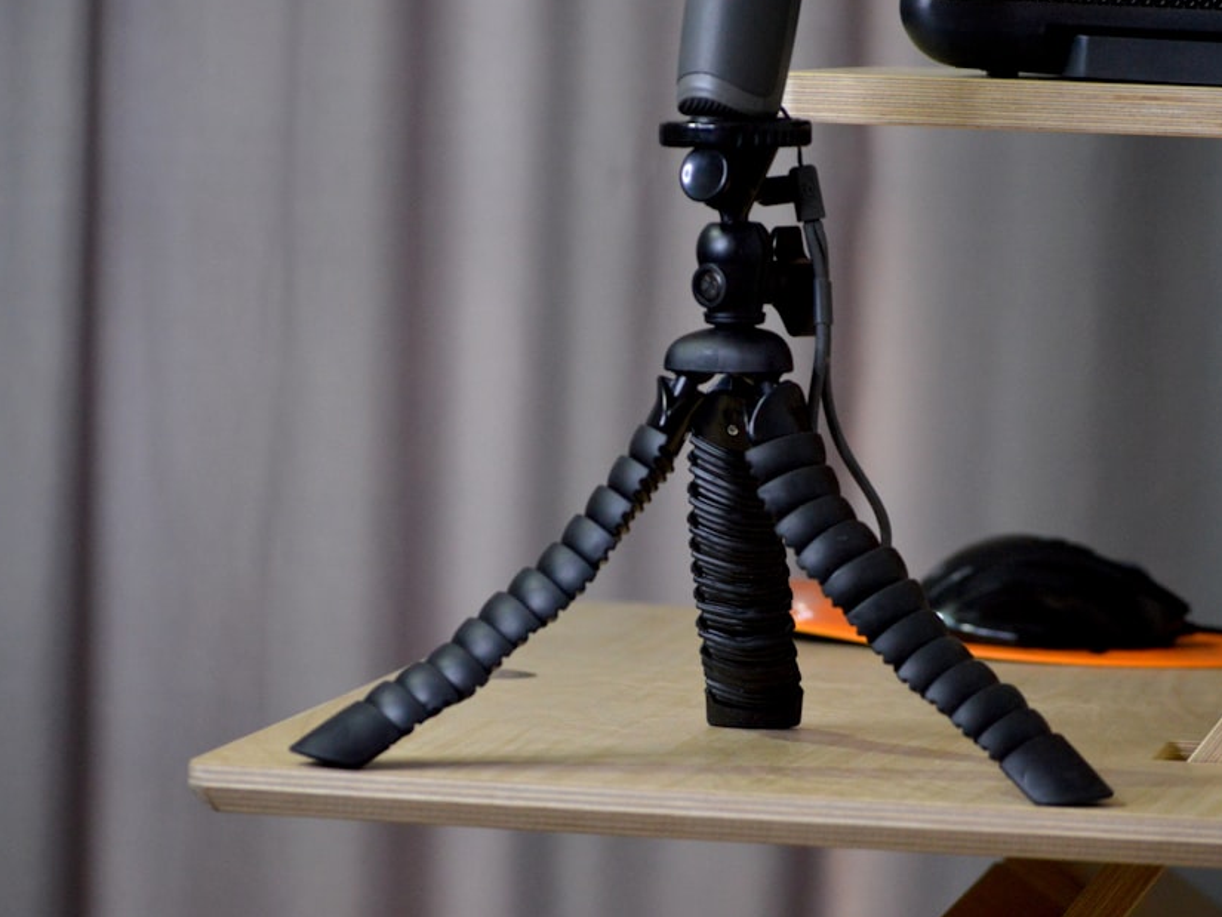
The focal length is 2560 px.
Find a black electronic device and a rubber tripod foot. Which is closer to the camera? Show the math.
Black electronic device: pixel (1052, 597), depth: about 116.1 cm
Rubber tripod foot: pixel (350, 737), depth: about 80.3 cm
Comparison: 80.3 < 116.1
Answer: rubber tripod foot
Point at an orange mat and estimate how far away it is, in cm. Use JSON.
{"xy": [1176, 655], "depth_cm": 115.0}
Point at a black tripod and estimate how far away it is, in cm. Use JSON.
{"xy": [736, 510], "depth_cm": 85.9}
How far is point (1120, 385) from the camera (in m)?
1.548
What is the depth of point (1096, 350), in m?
1.548
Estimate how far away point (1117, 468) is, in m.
1.550
